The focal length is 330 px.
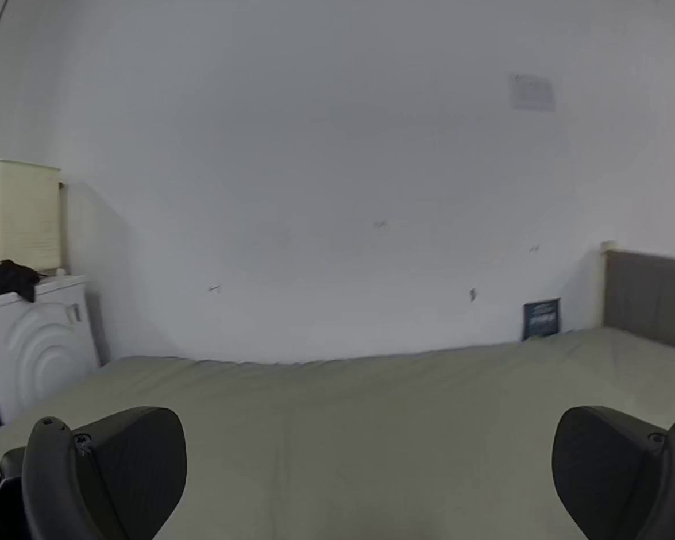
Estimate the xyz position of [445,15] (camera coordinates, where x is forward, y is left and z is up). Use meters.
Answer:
(1.059, -0.438, 1.092)

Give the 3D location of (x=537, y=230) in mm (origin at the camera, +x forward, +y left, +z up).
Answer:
(1123, -788, 152)

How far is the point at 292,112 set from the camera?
1.138 m

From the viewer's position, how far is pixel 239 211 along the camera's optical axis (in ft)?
3.866

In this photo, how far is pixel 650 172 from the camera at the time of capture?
3.461ft

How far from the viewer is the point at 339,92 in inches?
44.13

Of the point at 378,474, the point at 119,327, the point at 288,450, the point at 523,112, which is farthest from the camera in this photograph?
the point at 119,327

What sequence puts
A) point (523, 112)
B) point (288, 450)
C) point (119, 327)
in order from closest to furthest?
1. point (288, 450)
2. point (523, 112)
3. point (119, 327)

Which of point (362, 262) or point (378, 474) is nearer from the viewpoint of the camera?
point (378, 474)

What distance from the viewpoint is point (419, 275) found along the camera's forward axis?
3.819 feet

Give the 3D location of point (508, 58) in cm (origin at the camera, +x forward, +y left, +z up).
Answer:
(106.1, -71.2, 90.2)

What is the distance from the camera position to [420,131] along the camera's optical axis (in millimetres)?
1118

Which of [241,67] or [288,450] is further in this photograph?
[241,67]

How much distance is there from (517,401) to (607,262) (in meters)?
0.739

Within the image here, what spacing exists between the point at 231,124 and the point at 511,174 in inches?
43.87

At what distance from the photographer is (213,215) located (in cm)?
118.5

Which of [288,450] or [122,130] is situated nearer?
[288,450]

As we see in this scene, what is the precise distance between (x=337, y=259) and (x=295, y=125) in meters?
0.527

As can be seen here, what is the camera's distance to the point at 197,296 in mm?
1214

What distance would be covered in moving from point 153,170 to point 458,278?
1.294m

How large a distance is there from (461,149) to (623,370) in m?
0.978

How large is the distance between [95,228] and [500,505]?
168.6 centimetres

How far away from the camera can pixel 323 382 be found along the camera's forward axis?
102.1 cm
